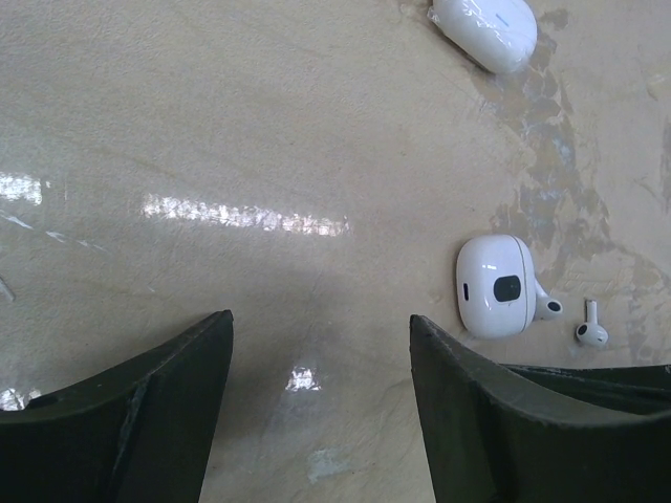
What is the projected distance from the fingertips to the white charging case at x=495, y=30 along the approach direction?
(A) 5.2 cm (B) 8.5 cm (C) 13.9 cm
C
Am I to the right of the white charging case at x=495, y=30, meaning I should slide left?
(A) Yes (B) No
B
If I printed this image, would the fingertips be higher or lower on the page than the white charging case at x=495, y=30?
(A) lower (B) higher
A
